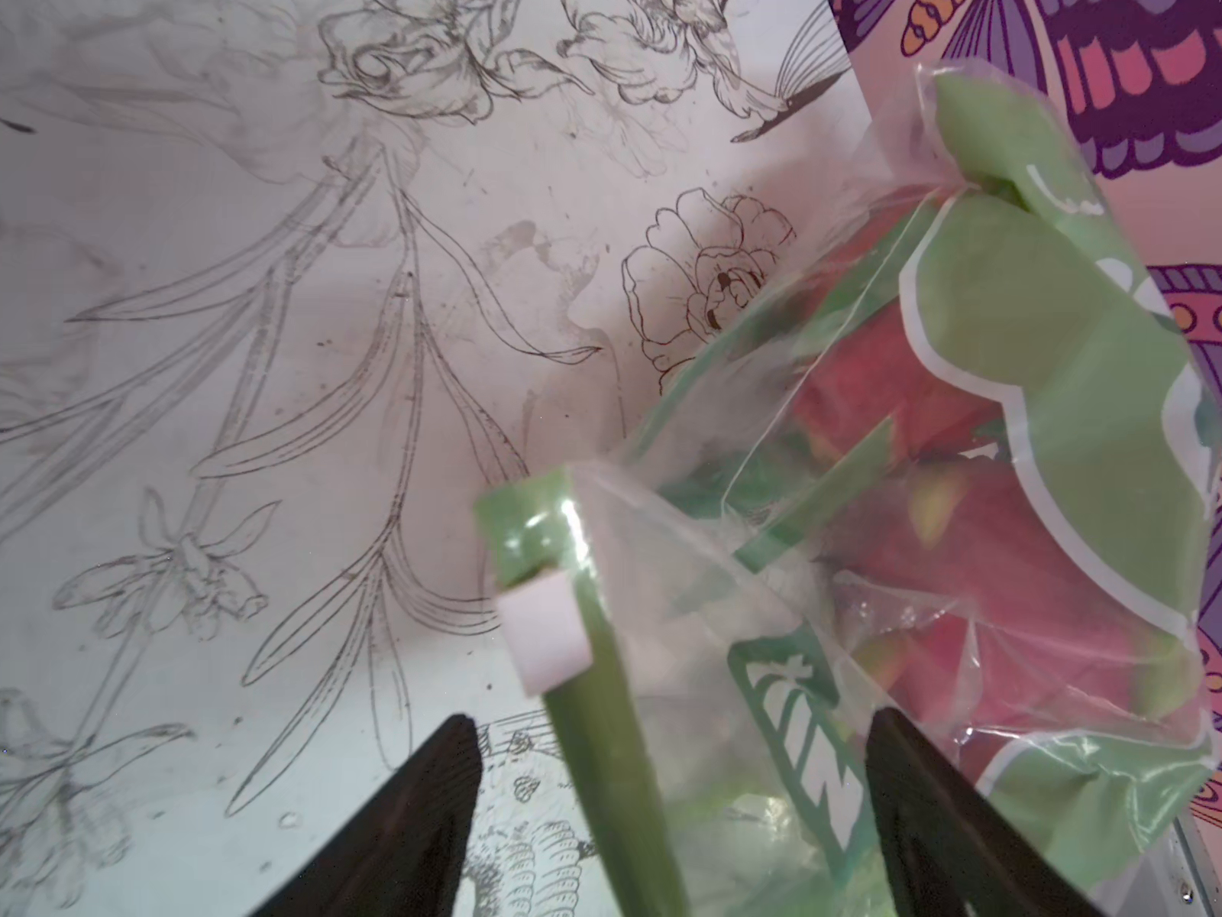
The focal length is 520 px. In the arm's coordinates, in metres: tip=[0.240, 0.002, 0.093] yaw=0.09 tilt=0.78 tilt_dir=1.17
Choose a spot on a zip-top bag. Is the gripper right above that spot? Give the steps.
Zip-top bag: pixel (1065, 358)
Spot straight below the gripper: (565, 663)
Error right in the picture ≈ 0.100 m
Error up in the picture ≈ 0.080 m
Picture right, in the arm's axes = (cos(yaw), sin(yaw)) = (cos(0.09), sin(0.09)) = (0.996, 0.090)
Picture up, in the arm's axes = (-sin(yaw), cos(yaw)) = (-0.090, 0.996)
Move = error right × picture right + error up × picture up = 0.100 × (0.996, 0.090) + 0.080 × (-0.090, 0.996) = (0.092, 0.089) m
New position = tip + move = (0.240, 0.002) + (0.092, 0.089) = (0.332, 0.091) m
Length of the move = √(0.092² + 0.089²) = 0.128 m
Lined up (within 0.02 m)? 0.128 ≥ 0.02, so no
